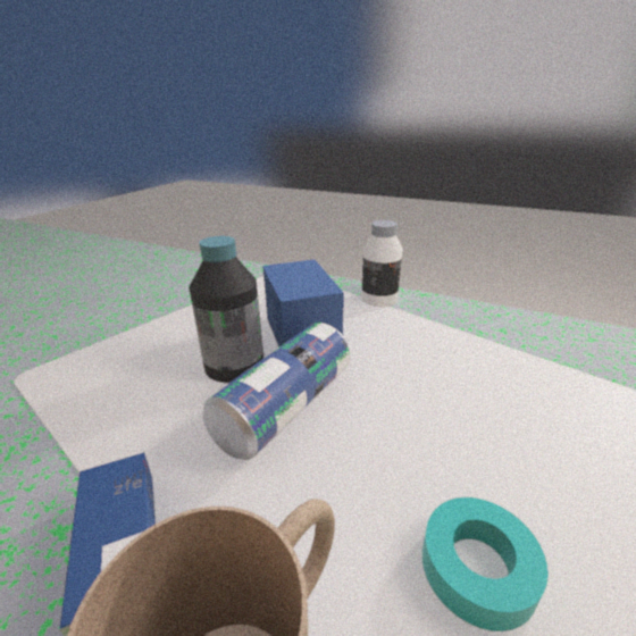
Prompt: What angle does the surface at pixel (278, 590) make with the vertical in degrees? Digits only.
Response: 2

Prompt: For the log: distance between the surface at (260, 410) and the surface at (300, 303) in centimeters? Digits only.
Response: 12.7

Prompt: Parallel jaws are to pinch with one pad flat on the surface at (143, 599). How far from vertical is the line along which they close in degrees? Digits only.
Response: 88

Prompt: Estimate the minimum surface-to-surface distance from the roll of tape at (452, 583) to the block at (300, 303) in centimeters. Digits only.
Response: 19.6

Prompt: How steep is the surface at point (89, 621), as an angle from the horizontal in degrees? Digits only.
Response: 90

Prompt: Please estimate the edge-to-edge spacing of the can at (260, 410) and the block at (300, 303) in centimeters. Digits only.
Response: 0.4

